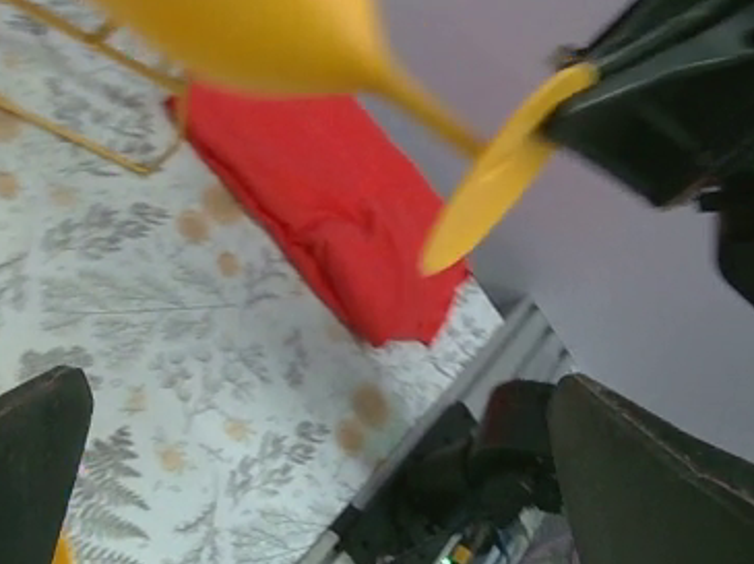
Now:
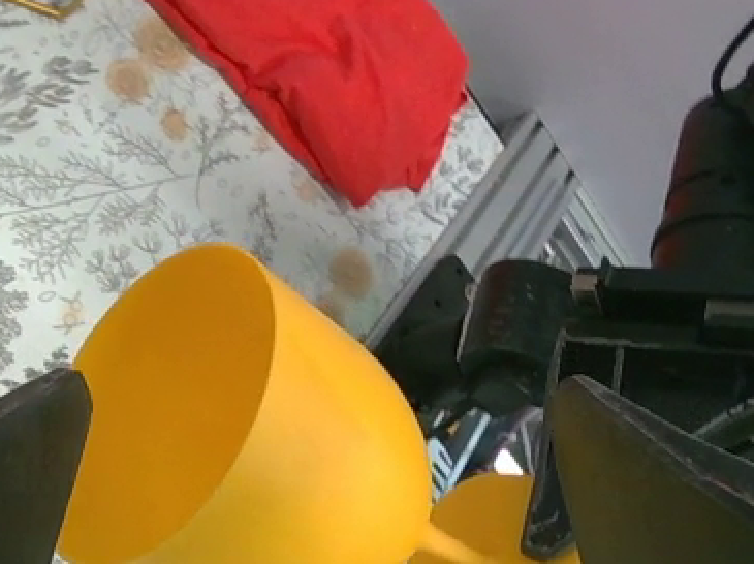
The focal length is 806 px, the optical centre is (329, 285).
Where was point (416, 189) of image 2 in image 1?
[426, 343]
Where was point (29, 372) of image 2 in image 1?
[97, 443]
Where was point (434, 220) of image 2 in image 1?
[443, 372]
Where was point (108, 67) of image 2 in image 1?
[178, 214]
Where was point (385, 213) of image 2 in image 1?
[400, 360]
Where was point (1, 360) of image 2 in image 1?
hidden
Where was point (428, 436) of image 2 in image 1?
[441, 558]
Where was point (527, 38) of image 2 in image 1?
[520, 231]
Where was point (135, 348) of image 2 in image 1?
moved
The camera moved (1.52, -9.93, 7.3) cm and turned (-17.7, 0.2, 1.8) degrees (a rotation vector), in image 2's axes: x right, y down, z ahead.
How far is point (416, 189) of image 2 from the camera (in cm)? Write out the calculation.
Match in image 1: (426, 343)
Lens distortion: small
With the camera's turn undone = (426, 343) rotated by (17.7, -0.2, -1.8) degrees = (423, 87)
Shift in y = 87 - 189 = -102 px
Pixels from centre = 87 - 285 = -198 px
Depth = (focal length * move down - pixels from centre * move ahead) / shift = (806 * (-9.93) - (-198) * 7.3) / (-102) = (-8003.58 - (-1445.4)) / (-102) = -6558.18 / (-102) = 64.3 cm
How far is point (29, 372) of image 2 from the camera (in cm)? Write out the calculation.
Match in image 1: (97, 443)
Lens distortion: small
With the camera's turn undone = (97, 443) rotated by (17.7, -0.2, -1.8) degrees = (98, 199)
Shift in y = 199 - 372 = -173 px
Pixels from centre = 199 - 285 = -86 px
Depth = (focal length * move down - pixels from centre * move ahead) / shift = (806 * (-9.93) - (-86) * 7.3) / (-173) = (-8003.58 - (-627.8)) / (-173) = -7375.78 / (-173) = 42.6 cm
